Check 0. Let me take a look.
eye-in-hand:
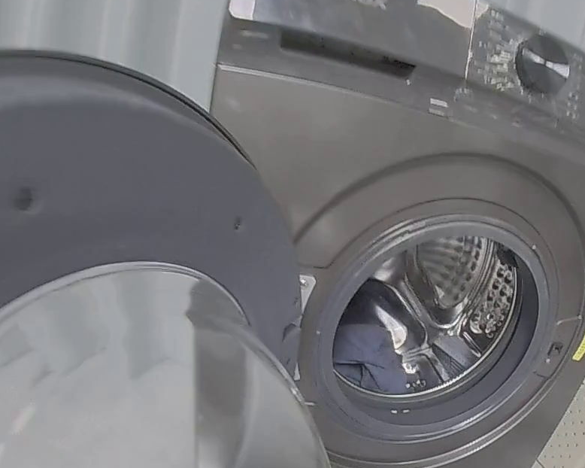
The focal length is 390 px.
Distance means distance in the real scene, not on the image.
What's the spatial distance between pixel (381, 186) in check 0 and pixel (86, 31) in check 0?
About 74.4 cm
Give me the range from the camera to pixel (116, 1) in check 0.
About 73.5 cm
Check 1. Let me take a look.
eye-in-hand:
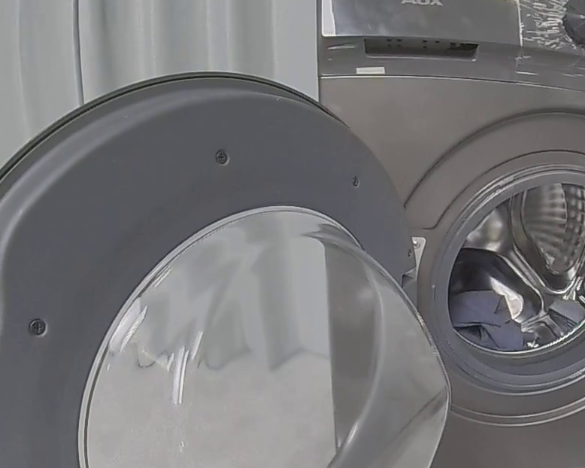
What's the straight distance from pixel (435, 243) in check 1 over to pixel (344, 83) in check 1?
About 21.2 cm
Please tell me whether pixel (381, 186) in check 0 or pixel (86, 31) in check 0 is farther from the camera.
Pixel (86, 31) in check 0
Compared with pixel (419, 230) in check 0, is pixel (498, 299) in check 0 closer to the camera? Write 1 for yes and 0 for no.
0
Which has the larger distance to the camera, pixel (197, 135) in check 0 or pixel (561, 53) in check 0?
Pixel (561, 53) in check 0
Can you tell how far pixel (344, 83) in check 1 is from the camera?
About 41.7 cm
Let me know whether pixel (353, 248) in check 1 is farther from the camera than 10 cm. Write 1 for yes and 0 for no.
1
